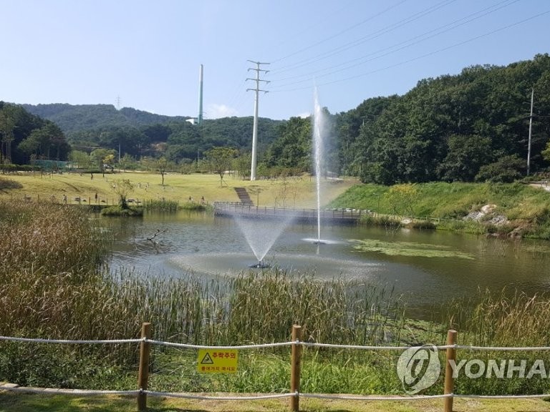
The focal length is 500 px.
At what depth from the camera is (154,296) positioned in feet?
36.9

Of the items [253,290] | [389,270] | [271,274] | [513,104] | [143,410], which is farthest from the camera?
[513,104]

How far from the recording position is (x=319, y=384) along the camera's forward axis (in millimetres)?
7221

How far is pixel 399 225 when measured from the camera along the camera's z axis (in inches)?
1655

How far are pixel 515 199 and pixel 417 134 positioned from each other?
777 inches

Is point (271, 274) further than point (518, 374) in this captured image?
Yes

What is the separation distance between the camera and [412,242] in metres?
31.2

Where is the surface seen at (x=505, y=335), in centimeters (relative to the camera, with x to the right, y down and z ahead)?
(432, 244, 926)

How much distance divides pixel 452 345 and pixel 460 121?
202 ft

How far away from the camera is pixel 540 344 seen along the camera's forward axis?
28.8 ft

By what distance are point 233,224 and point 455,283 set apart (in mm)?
23385

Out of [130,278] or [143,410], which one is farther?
[130,278]

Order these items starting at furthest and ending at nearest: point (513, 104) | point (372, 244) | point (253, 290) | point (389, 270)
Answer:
point (513, 104)
point (372, 244)
point (389, 270)
point (253, 290)

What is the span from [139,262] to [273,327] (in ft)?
35.4

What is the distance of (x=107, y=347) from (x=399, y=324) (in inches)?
263

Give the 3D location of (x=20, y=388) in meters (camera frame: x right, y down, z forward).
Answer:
(-3.11, 2.23, 6.31)

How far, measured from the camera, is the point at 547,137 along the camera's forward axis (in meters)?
60.1

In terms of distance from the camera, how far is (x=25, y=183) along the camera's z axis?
52.7m

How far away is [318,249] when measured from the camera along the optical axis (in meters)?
26.1

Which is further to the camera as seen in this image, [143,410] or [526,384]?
[526,384]

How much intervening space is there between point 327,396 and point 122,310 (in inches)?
193

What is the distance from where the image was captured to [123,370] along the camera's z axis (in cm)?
824

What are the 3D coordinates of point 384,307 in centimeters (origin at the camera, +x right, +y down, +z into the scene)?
(292, 273, 1335)
